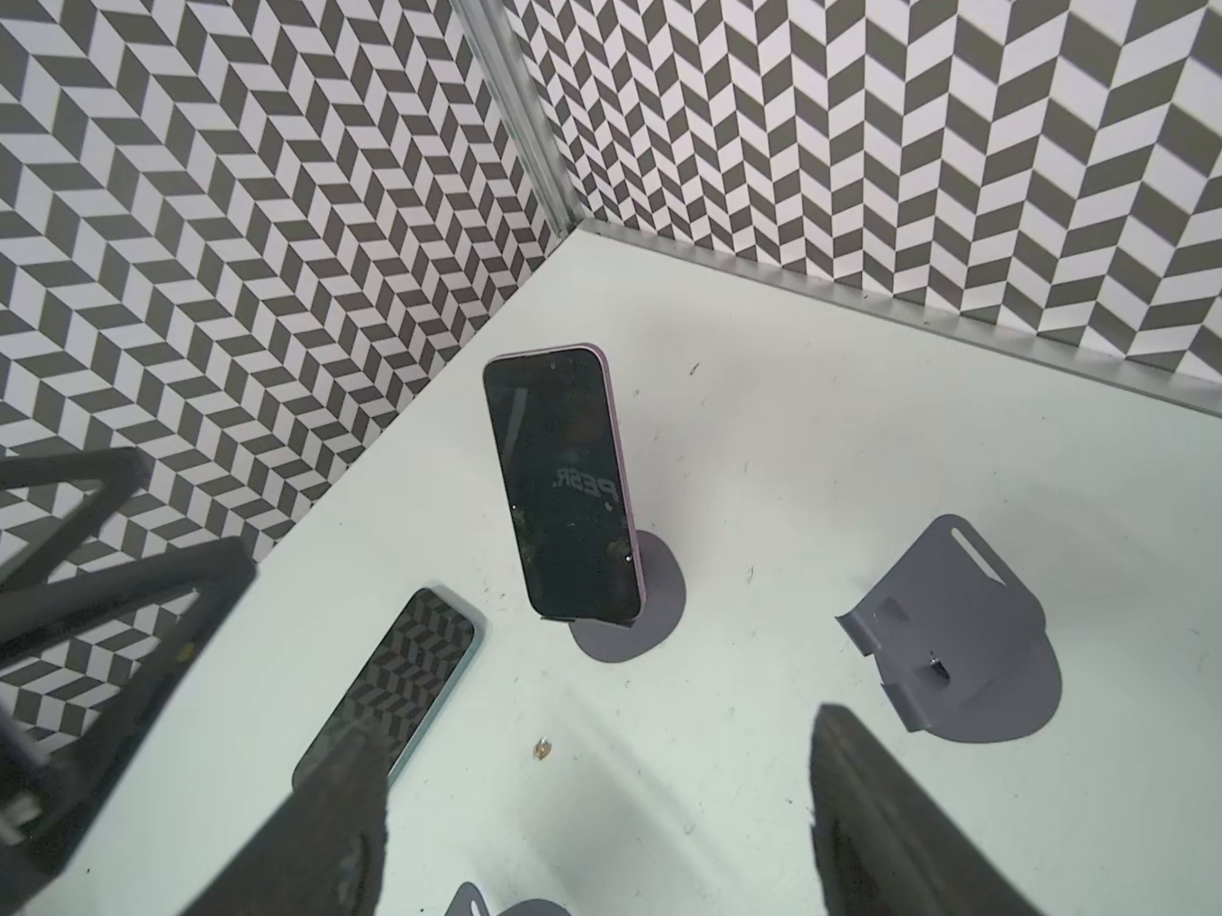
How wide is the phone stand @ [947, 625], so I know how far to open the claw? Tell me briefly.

Just about 11 cm.

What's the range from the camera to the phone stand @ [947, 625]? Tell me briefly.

Roughly 27 cm from the viewpoint.

